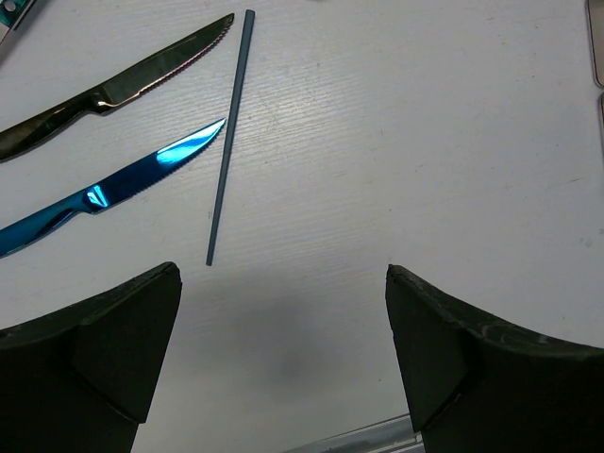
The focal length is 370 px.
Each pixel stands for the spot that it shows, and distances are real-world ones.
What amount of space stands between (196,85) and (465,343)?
25.4 cm

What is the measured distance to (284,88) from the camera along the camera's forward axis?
275 mm

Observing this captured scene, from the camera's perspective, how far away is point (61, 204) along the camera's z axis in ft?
0.864

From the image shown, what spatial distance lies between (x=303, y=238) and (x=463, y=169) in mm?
141

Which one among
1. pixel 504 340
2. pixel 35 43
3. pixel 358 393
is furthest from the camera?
pixel 358 393

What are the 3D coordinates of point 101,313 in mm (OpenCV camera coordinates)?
(-48, 21, 92)

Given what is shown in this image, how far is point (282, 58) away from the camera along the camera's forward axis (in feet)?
0.896

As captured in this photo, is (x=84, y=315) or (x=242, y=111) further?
(x=242, y=111)

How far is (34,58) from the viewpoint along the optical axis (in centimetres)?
25.5

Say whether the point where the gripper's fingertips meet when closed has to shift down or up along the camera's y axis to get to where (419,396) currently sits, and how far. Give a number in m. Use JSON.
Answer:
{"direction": "down", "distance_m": 0.032}

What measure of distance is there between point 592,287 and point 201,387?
341 mm

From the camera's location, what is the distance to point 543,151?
0.302 metres

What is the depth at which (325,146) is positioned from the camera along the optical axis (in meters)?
0.283

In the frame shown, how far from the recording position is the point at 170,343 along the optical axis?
284 mm

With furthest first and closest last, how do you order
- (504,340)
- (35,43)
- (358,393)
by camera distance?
(358,393) > (35,43) > (504,340)

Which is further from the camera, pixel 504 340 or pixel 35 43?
pixel 35 43

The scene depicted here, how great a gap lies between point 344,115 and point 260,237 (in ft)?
0.371

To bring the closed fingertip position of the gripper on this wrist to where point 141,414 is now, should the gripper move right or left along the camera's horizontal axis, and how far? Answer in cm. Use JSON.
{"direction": "left", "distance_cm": 4.2}

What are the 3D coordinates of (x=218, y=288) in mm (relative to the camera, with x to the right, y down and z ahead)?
(-58, 45, 284)

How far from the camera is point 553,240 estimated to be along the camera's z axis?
0.311 meters

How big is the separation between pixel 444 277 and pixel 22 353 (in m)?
0.294

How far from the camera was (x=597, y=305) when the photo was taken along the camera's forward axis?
1.052 feet

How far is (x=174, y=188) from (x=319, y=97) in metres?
0.128

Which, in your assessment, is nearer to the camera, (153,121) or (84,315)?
(84,315)

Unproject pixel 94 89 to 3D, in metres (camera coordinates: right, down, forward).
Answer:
(-0.141, -0.099, 0.258)

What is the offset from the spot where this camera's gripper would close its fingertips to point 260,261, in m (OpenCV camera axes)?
(-0.021, 0.008, 0.136)

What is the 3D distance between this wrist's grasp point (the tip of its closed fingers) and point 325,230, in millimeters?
143
